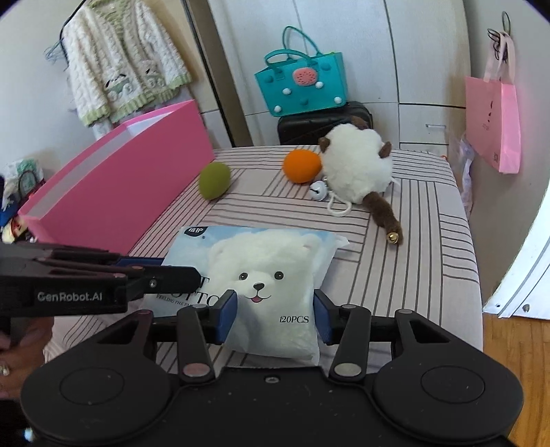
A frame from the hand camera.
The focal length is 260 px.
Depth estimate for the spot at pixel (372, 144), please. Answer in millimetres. Roughly 210 mm from the viewpoint.
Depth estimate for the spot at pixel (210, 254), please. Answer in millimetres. Roughly 184 mm from the viewpoint.
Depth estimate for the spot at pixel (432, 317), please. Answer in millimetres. Roughly 144 mm from the viewpoint.
